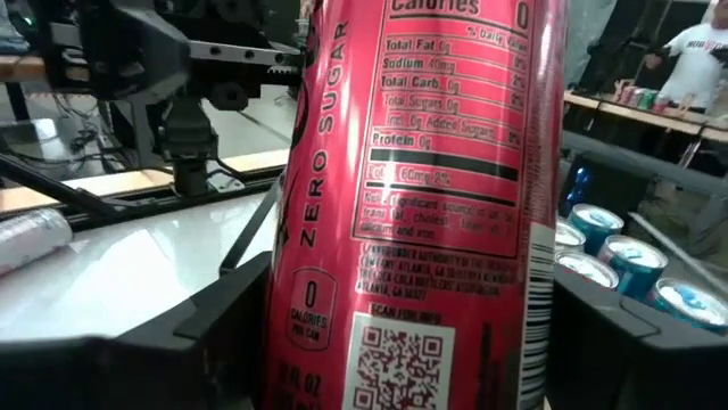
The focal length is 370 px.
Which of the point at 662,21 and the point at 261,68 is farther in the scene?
the point at 662,21

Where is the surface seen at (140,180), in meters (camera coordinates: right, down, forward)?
(-0.399, -0.048, 0.668)

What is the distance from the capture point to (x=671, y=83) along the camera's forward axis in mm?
2782

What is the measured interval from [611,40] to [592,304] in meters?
4.218

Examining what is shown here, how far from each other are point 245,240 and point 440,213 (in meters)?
0.249

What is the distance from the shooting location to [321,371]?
0.212 feet

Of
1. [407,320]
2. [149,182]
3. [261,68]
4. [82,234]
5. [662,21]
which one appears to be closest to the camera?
[407,320]

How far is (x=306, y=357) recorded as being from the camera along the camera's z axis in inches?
2.62

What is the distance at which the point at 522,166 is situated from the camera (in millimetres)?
70

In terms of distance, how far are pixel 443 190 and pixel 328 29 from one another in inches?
1.73

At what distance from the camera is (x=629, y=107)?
2892mm

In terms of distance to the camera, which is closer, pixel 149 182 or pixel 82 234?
pixel 82 234

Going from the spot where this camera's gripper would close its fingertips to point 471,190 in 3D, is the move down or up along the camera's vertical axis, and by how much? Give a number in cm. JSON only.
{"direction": "up", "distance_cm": 2.1}

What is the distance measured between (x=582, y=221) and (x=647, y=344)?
16.11 inches

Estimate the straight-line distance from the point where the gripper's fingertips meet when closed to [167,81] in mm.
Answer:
147

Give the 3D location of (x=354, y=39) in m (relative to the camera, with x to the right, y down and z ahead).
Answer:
(-0.001, -0.034, 0.075)

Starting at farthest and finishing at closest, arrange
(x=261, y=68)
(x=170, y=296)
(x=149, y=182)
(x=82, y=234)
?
(x=149, y=182), (x=82, y=234), (x=170, y=296), (x=261, y=68)

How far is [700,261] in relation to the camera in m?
2.326

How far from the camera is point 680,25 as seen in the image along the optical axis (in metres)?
2.886

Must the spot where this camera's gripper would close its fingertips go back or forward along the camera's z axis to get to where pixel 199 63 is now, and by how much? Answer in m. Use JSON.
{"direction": "forward", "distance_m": 0.116}

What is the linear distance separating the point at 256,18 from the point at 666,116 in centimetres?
347.3

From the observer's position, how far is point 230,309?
0.069m

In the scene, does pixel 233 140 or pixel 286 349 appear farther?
pixel 233 140

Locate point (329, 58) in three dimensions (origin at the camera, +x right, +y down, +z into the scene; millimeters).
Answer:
(-7, -31, 78)

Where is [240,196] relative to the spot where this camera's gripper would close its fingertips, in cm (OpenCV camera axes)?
(-24.1, -3.9, 60.2)

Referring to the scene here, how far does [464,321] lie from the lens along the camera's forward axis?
0.207ft
